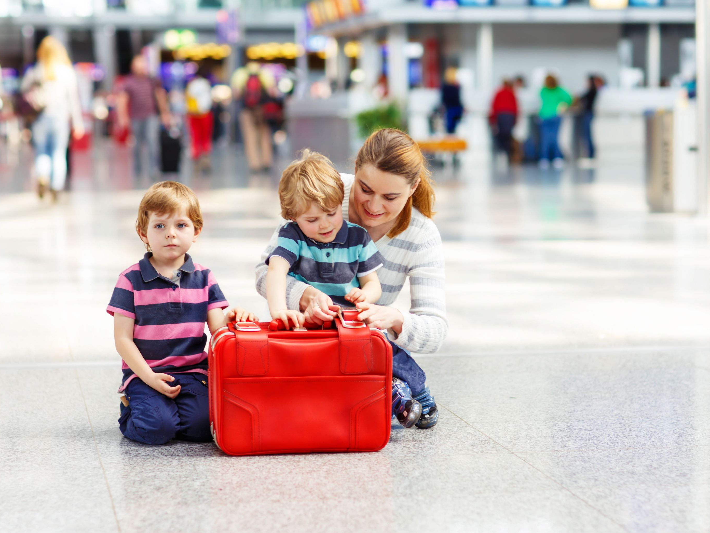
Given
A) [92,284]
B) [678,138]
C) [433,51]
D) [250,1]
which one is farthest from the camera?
[250,1]

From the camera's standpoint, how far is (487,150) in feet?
74.6

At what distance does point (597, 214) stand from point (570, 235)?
183 cm

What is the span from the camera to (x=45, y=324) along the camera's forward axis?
16.3 feet

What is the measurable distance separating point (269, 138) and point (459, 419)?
619 inches

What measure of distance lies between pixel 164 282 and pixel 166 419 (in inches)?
16.6

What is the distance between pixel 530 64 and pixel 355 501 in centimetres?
2194

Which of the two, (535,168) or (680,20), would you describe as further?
(680,20)

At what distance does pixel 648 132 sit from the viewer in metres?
10.9

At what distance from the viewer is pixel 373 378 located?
292 centimetres

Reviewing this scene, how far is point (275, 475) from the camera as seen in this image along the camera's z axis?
9.07ft

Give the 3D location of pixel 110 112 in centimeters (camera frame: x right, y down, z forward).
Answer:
(-891, -561, 3589)

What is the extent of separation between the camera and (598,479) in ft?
8.88

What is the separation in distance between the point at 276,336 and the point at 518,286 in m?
3.38

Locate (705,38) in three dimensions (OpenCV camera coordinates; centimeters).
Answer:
(346, -225, 968)

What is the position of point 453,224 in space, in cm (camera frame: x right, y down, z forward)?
(93, -40, 929)

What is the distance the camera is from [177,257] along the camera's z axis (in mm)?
3102

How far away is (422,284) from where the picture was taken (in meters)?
3.29

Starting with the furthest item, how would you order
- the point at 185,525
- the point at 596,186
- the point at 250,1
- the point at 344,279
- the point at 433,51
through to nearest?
the point at 250,1, the point at 433,51, the point at 596,186, the point at 344,279, the point at 185,525

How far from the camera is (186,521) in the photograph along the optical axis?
243 cm

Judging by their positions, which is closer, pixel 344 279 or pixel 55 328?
pixel 344 279

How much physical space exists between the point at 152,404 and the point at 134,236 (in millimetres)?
5500

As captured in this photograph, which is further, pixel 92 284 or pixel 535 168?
pixel 535 168
